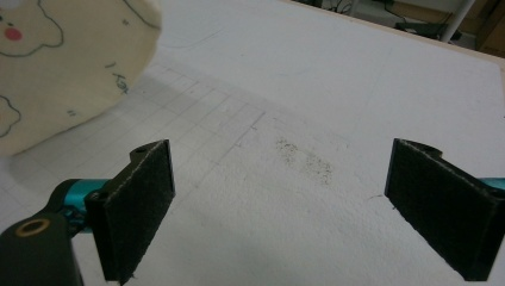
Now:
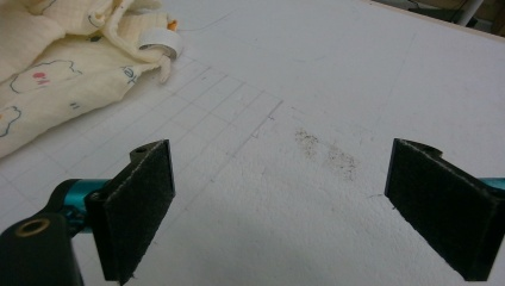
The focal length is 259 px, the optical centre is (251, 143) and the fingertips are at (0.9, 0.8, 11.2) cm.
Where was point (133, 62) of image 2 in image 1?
[126, 74]
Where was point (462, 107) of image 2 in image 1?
[433, 116]
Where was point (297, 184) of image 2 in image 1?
[276, 188]
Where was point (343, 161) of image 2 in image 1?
[320, 167]
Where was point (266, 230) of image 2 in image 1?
[246, 231]
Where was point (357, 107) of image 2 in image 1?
[335, 117]
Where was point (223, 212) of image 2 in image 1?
[206, 215]
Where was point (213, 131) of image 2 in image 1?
[199, 141]
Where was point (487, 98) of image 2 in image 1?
[456, 107]
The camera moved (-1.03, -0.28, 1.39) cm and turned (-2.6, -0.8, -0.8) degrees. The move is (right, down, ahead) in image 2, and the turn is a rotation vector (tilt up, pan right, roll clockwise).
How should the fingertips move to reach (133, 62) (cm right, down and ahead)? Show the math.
Same point in image 1: (126, 74)
Lens distortion: small
With the camera's turn undone = (126, 74) rotated by (2.6, 0.8, 0.8) degrees = (130, 60)
Shift in x = 130 - 133 = -3 px, too small to triangulate
Depth ~ 23.7 cm
Right of the camera = (x - centre x) * depth / focal length = (133 - 251) * 23.7 / 259 = -10.8 cm
Down from the camera = (y - centre y) * depth / focal length = (62 - 143) * 23.7 / 259 = -7.4 cm
From the fingertips = (right, down, depth) - fingertips = (-10.8, -7.4, 23.7) - (0.9, 0.8, 11.2) = (-11.7, -8.2, 12.5) cm
Would closing now pinch that exact spot? no
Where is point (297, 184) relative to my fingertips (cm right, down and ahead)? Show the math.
Same point in image 1: (276, 188)
Lens distortion: small
With the camera's turn undone = (276, 188) rotated by (2.6, 0.8, 0.8) degrees = (279, 176)
Shift in x = 279 - 297 = -18 px
Pixels from centre = 279 - 251 = 28 px
Depth = (focal length * move right - pixels from centre * move ahead) / shift = (259 * (-1.03) - 28 * 1.39) / (-18) = (-266.77 - 38.92) / (-18) = -305.69 / (-18) = 17.0 cm
Right of the camera = (x - centre x) * depth / focal length = (297 - 251) * 17.0 / 259 = 3.0 cm
Down from the camera = (y - centre y) * depth / focal length = (184 - 143) * 17.0 / 259 = 2.7 cm
From the fingertips = (right, down, depth) - fingertips = (3.0, 2.7, 17.0) - (0.9, 0.8, 11.2) = (2.1, 1.9, 5.8) cm
Would closing now pinch that exact spot? no
